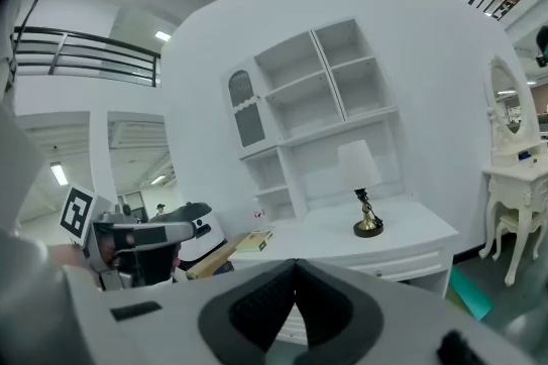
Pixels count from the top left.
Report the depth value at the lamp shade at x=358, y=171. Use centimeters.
Its depth is about 53.7 cm.

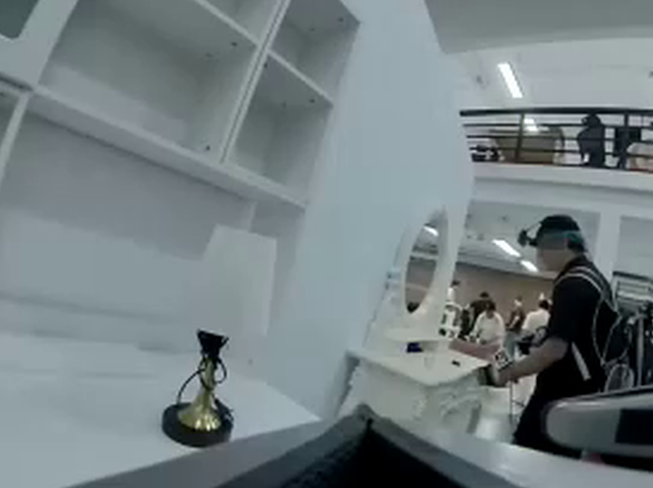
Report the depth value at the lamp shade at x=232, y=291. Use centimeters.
Its depth is about 56.6 cm.

